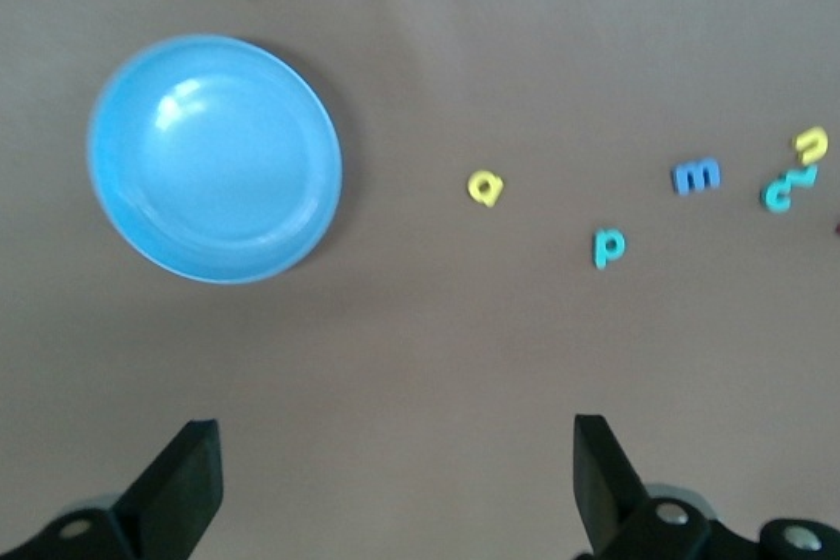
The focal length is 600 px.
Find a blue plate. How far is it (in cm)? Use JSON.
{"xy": [215, 150], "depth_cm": 48.9}
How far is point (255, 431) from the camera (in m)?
0.558
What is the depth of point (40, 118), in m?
0.486
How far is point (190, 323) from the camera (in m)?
0.530
